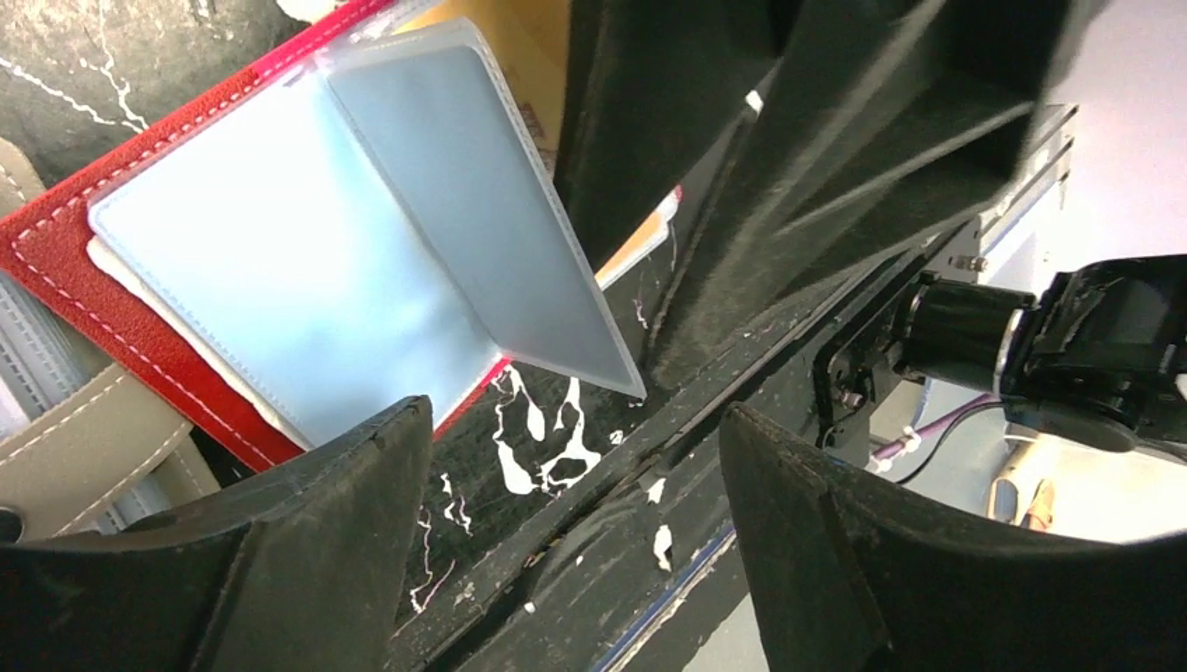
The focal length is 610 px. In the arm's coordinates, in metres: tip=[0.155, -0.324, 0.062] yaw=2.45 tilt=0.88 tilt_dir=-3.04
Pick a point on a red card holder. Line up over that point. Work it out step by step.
Red card holder: pixel (46, 234)
Going straight down, the gripper lands at: (484, 369)
Gap right in the image ≈ -0.091 m
Gap up in the image ≈ 0.048 m
Image right, in the arm's axes = (cos(yaw), sin(yaw)) = (cos(2.45), sin(2.45)) = (-0.770, 0.638)
Image up, in the arm's axes = (-sin(yaw), cos(yaw)) = (-0.638, -0.770)
Move = gap right × image right + gap up × image up = -0.091 × (-0.770, 0.638) + 0.048 × (-0.638, -0.770) = (0.039, -0.095) m
New position = tip + move = (0.155, -0.324) + (0.039, -0.095) = (0.194, -0.419) m
Distance to move = √(0.039² + (-0.095)²) = 0.103 m
Lined up before the move (within 0.02 m)? 0.103 ≥ 0.02, so no
